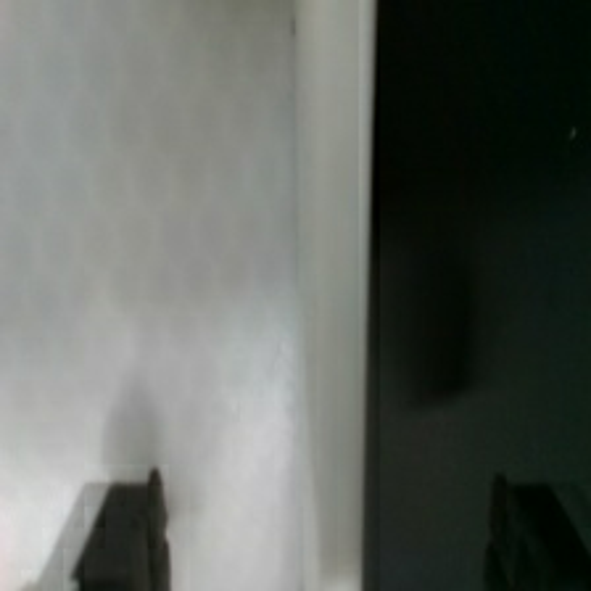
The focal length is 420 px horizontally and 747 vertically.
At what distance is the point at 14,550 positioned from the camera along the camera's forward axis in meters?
0.094

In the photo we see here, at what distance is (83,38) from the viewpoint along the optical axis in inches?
2.95

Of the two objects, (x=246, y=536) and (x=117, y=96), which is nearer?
(x=117, y=96)

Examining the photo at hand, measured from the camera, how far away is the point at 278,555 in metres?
0.104

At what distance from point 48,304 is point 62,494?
2.6cm

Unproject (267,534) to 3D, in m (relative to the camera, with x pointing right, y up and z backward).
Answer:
(-0.008, -0.034, -0.102)

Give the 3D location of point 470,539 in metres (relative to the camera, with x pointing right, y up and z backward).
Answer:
(0.046, -0.038, -0.113)

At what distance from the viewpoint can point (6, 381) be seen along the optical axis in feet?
0.281

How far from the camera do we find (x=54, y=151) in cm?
7.8

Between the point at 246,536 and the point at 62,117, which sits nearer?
the point at 62,117

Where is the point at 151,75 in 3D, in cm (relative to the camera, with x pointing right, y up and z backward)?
(-2.7, 2.2, -7.7)

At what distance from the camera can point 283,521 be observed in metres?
0.102

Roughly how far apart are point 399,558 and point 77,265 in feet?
0.286

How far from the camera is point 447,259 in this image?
95 mm

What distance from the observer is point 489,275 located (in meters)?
0.097

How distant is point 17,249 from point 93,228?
1.5 cm

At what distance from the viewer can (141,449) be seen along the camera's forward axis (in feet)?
0.305
